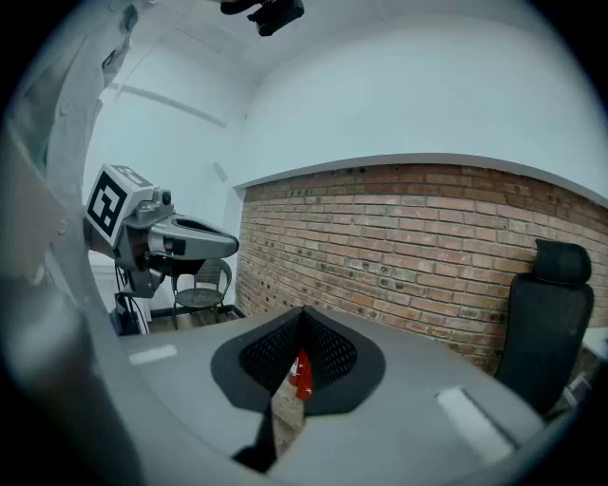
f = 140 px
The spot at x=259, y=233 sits four feet from the camera.
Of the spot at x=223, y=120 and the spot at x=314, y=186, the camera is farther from the spot at x=223, y=120.
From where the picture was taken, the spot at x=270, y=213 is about four feet away.
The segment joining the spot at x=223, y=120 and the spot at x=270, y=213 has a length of four feet.
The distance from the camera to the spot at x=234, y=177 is five feet.
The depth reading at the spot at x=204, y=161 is four feet.
